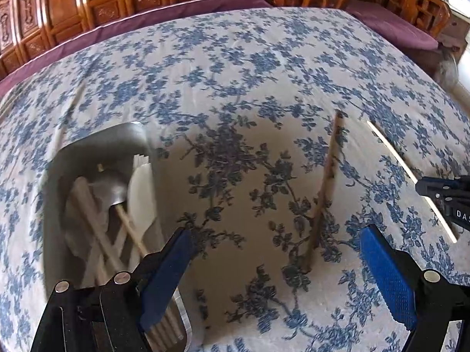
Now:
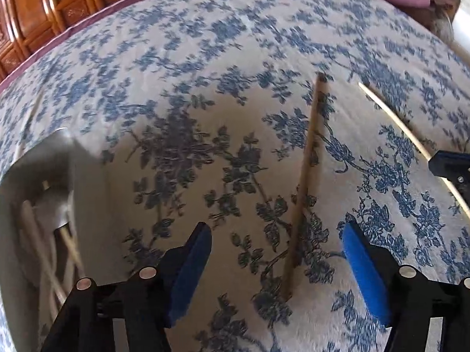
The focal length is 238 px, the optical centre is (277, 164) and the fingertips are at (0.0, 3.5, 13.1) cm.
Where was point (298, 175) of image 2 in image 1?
[319, 185]
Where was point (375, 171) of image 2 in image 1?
[374, 188]
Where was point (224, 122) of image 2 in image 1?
[264, 140]
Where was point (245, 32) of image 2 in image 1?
[279, 68]
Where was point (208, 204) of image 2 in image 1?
[252, 199]
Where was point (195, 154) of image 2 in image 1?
[242, 161]
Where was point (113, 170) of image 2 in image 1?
[169, 165]
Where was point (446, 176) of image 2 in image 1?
[428, 195]
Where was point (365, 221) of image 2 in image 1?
[365, 222]
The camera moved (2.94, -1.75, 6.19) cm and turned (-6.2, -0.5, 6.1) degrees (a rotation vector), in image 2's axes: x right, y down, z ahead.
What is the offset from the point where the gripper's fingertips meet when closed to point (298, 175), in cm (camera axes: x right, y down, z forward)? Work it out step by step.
Same point in image 1: (319, 185)
Lens distortion: small
Without the rotation = (319, 185) rotated by (6.2, 0.5, -6.1) degrees = (322, 155)
Parallax in x = 322 − 298 = 24 px
Pixels from centre = 322 − 277 = 45 px
Depth = (focal length × move right − pixels from centre × move ahead) ÷ parallax = (238 × 2.94 − 45 × 6.19) ÷ 24 = (699.72 − 278.55) ÷ 24 = 421.17 ÷ 24 = 17.5 cm
Right of the camera = (x − centre x) × depth ÷ focal length = (298 − 277) × 17.5 ÷ 238 = 1.5 cm
Down from the camera = (y − centre y) × depth ÷ focal length = (175 − 164) × 17.5 ÷ 238 = 0.8 cm
Offset = (right, down, depth) − fingertips = (1.5, 0.8, 17.5) − (0.0, 3.5, 13.1) = (1.5, -2.7, 4.4) cm
Would the fingertips close on that exact spot? no
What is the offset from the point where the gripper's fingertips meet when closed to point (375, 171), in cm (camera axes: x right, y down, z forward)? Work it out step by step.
Same point in image 1: (374, 188)
Lens distortion: small
Without the rotation = (374, 188) rotated by (6.2, 0.5, -6.1) degrees = (377, 152)
Parallax in y = 152 − 171 = -19 px
Pixels from centre = 152 − 164 = -12 px
Depth = (focal length × move down − pixels from centre × move ahead) ÷ parallax = (238 × (-1.75) − (-12) × 6.19) ÷ (-19) = (-416.5 − (-74.28)) ÷ (-19) = -342.22 ÷ (-19) = 18.0 cm
Right of the camera ≈ 7.9 cm
Down from the camera ≈ 0.5 cm
Offset = (right, down, depth) − fingertips = (7.9, 0.5, 18.0) − (0.0, 3.5, 13.1) = (7.9, -3.0, 4.9) cm
Would the fingertips close on that exact spot? no
